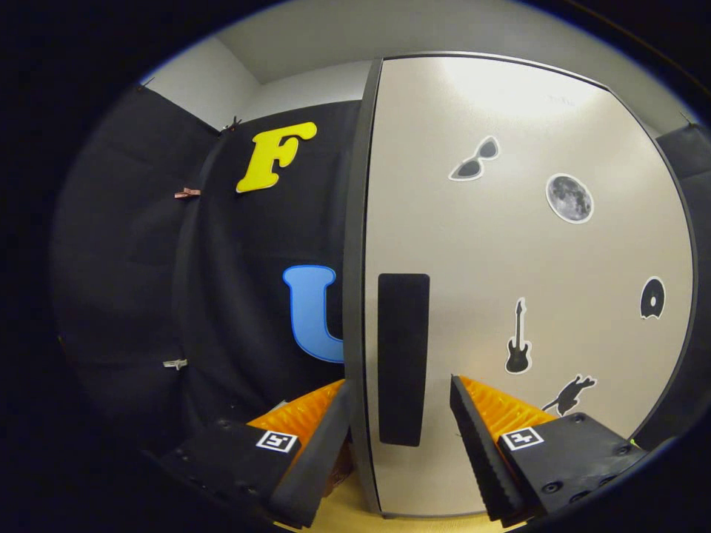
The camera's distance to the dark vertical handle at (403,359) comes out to 14.6 cm.
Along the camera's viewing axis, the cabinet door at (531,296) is 12.7 cm out.
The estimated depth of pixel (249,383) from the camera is 67.6 cm.
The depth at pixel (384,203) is 16.7 cm.
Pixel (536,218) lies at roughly 13.0 cm from the camera.
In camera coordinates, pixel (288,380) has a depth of 64.1 cm.
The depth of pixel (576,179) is 11.6 cm.
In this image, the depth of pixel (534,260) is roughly 12.8 cm.
